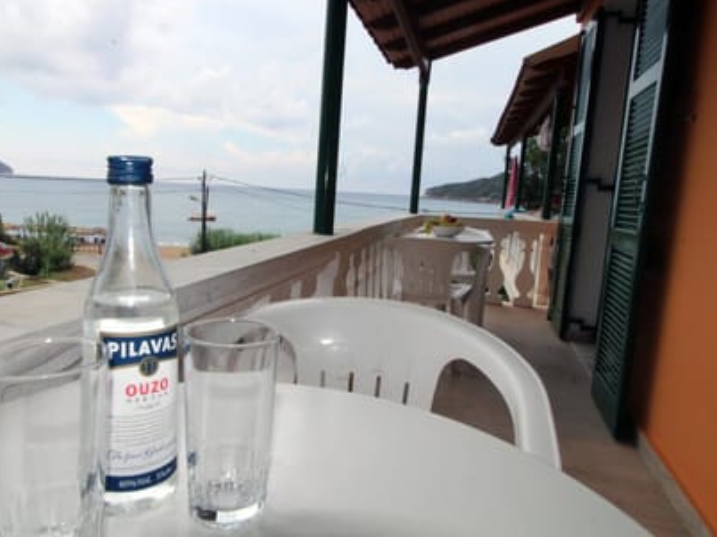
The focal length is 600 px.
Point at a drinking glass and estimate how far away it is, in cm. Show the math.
Location: (229, 418)
Endpoints: (225, 527), (232, 320)
Size in the image = √((232 - 225)² + (527 - 320)²) = 207 px
True size ≈ 13.2 cm
Depth = focal length × true size / size in the image = 600 × 13.2 / 207 = 38.3 cm
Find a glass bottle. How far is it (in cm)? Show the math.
Location: (134, 343)
Endpoints: (127, 157), (141, 507)
Size in the image = √((141 - 127)² + (507 - 157)²) = 350 px
True size ≈ 20.9 cm
Depth = focal length × true size / size in the image = 600 × 20.9 / 350 = 35.8 cm
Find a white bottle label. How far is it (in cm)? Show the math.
Location: (141, 407)
Endpoints: (138, 489), (145, 330)
Size in the image = √((145 - 138)² + (489 - 330)²) = 159 px
True size ≈ 9.3 cm
Depth = focal length × true size / size in the image = 600 × 9.3 / 159 = 35.1 cm
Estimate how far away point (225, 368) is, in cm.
38.3
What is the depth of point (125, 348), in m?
0.353
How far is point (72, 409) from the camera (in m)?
0.323
